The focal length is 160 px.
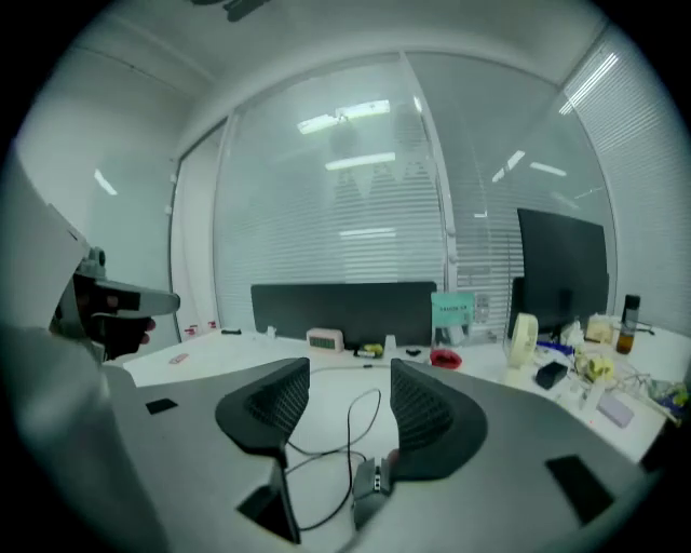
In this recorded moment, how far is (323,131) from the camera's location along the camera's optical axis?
0.671 m

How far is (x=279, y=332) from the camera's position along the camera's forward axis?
734 millimetres

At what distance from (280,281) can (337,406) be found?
0.607 m

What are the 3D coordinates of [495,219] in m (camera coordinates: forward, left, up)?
(0.494, -0.585, 0.223)

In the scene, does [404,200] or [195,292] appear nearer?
[404,200]

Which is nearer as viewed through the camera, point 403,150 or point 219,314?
point 403,150

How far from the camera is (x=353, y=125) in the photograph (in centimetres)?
62.8

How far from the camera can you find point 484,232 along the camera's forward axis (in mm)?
510

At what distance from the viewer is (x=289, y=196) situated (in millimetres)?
739

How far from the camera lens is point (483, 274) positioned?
51.6 cm

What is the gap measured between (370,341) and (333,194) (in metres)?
0.638

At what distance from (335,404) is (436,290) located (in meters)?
0.474

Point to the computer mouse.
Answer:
(371,482)

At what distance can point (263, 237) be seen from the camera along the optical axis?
79.0 cm

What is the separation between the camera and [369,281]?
25.52 inches

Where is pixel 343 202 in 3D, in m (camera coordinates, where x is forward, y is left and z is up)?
(0.667, 0.012, 0.318)

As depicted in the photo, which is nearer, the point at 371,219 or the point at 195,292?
the point at 371,219

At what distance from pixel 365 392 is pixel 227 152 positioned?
5.234 ft
